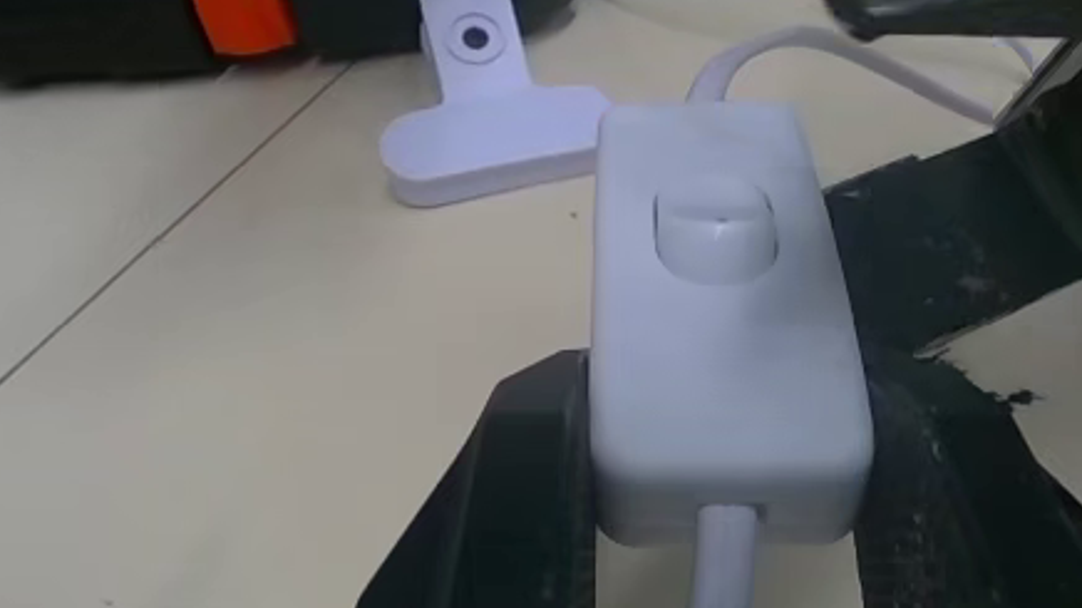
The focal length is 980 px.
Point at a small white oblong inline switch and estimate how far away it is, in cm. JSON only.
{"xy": [715, 234], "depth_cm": 9.2}
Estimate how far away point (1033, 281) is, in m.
0.132
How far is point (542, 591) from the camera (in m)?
0.065
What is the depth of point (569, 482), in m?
0.074
